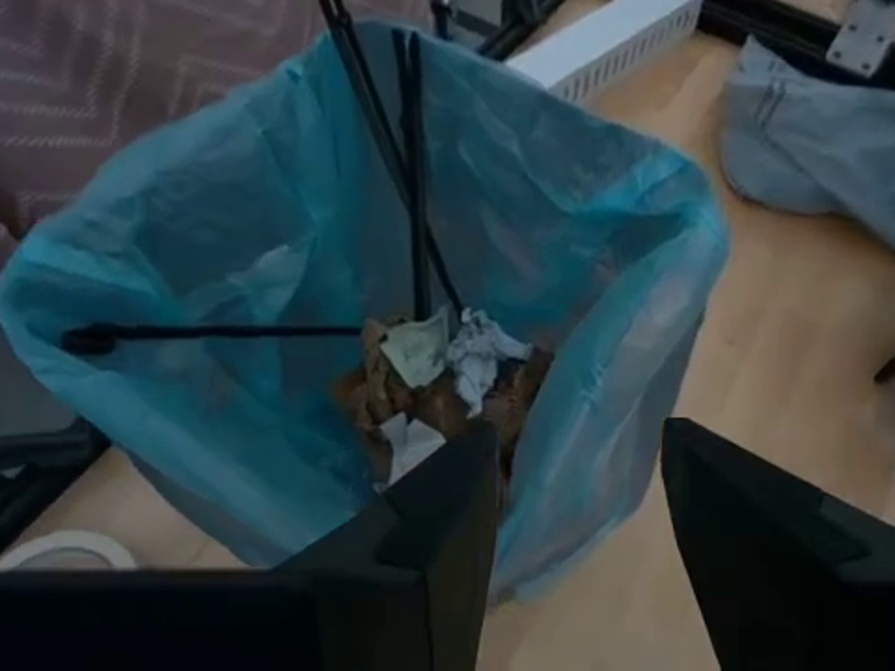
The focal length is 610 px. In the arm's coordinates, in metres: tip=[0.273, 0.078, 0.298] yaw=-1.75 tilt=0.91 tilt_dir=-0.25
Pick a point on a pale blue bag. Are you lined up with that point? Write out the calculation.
Pale blue bag: at (235, 224)
Going straight down, the gripper lands at: (540, 558)
Gap right in the picture ≈ -0.126 m
Gap up in the picture ≈ 0.132 m
Picture right, in the arm's axes = (cos(yaw), sin(yaw)) = (cos(-1.75), sin(-1.75)) = (-0.178, -0.984)
Picture up, in the arm's axes = (-sin(yaw), cos(yaw)) = (0.984, -0.178)
Move = gap right · picture right + gap up · picture up = -0.126 · (-0.178, -0.984) + 0.132 · (0.984, -0.178) = (0.152, 0.100) m
Goal = tip + move = (0.273, 0.078) + (0.152, 0.100) = (0.425, 0.178) m
Length of the move = √(0.152² + 0.100²) = 0.182 m
Lined up (within 0.02 m)? 0.182 ≥ 0.02, so no
